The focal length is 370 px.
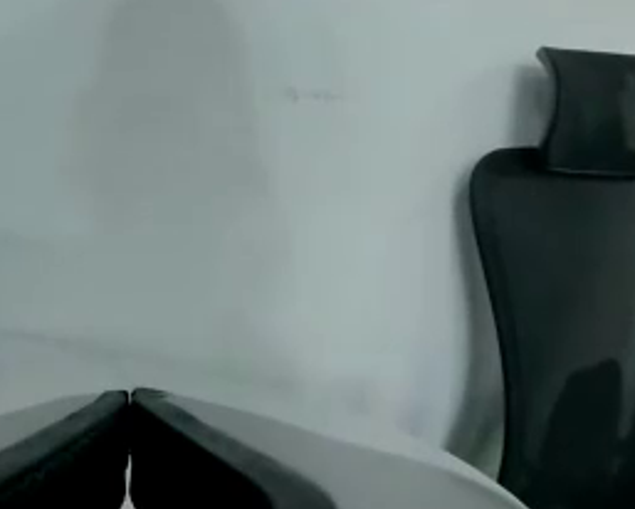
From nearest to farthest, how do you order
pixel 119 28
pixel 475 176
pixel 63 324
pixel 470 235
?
pixel 119 28 < pixel 63 324 < pixel 475 176 < pixel 470 235

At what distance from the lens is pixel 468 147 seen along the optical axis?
541 millimetres

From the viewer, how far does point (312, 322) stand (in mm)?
516

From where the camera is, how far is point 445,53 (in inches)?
19.90

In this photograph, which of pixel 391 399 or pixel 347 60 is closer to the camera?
pixel 347 60

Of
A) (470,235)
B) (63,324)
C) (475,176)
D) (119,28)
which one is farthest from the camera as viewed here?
(470,235)

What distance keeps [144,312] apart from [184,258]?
0.089 m

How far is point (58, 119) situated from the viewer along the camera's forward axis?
0.357 metres

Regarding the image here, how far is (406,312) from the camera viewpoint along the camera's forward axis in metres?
0.560

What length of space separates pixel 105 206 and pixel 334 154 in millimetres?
295

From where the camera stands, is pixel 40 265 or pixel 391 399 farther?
pixel 391 399

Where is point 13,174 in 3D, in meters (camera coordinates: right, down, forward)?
(-0.369, -0.097, 0.351)

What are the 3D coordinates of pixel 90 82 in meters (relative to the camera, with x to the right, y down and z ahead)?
(-0.259, -0.212, 0.362)

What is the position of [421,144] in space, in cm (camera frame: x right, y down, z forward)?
(14.2, -13.9, 51.6)

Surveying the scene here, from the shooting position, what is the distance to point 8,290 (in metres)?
0.378

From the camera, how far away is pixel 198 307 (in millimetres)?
463

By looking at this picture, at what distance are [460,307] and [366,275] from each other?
0.166m

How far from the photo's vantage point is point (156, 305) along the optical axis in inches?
17.53

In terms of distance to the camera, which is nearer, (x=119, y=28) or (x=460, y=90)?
(x=119, y=28)

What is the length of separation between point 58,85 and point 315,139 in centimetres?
33.3

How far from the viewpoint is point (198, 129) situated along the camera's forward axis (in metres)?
0.418

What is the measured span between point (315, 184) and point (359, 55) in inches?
6.87

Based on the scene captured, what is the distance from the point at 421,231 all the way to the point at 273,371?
27.0cm
